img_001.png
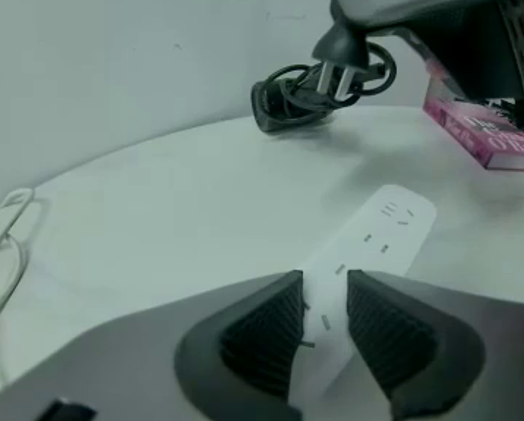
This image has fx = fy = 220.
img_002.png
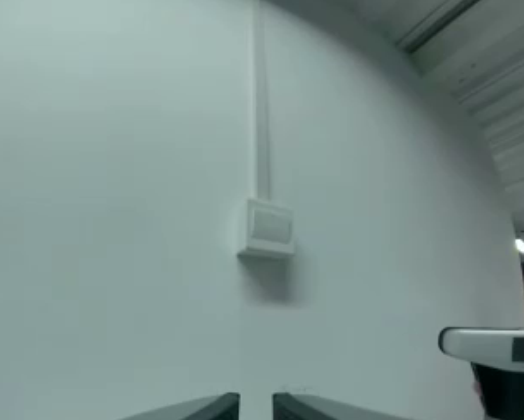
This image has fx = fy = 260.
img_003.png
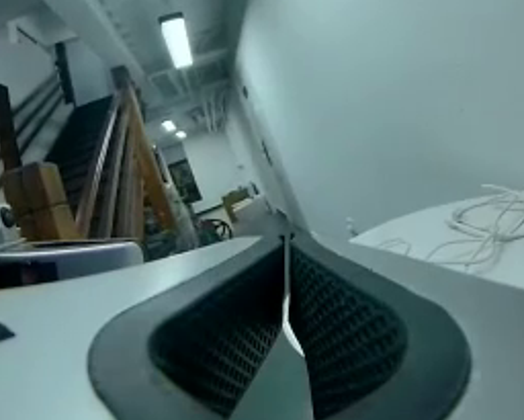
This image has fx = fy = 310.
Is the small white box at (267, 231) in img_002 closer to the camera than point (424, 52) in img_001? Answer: No.
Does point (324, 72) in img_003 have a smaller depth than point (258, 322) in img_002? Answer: No.
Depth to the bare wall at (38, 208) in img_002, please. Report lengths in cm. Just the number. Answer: 29.5
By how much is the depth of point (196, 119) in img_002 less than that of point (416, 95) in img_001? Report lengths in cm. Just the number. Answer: 21.8
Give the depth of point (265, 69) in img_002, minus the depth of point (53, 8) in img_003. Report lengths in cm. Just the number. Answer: -87.4
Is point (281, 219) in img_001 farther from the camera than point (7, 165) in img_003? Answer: No.
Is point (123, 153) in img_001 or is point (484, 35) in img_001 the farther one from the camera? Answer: point (123, 153) in img_001
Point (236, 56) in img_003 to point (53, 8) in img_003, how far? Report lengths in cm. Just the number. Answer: 200.4
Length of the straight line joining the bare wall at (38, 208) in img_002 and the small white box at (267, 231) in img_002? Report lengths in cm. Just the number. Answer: 33.5
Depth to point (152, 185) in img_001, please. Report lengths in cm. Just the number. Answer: 25.4
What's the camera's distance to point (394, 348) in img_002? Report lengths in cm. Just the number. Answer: 49.9
